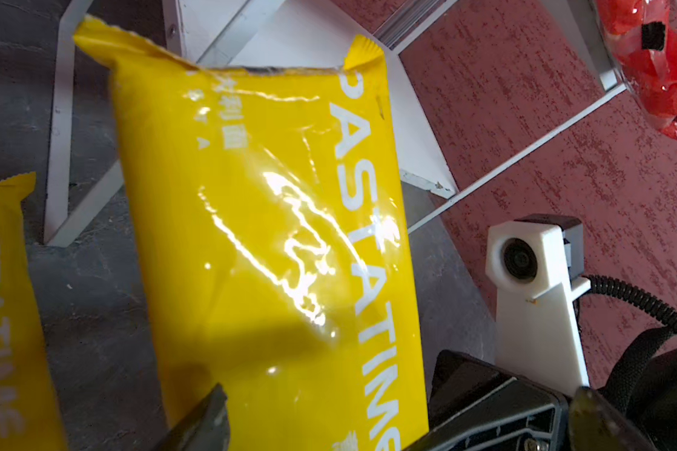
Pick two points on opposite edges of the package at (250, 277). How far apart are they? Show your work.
Actual size ≈ 7.6 cm
Endpoints: (146, 291), (409, 257)
Apparent size = √((409 − 146)² + (291 − 257)²) = 265 px
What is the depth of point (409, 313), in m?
0.142
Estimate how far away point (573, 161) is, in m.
0.739
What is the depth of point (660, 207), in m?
0.676
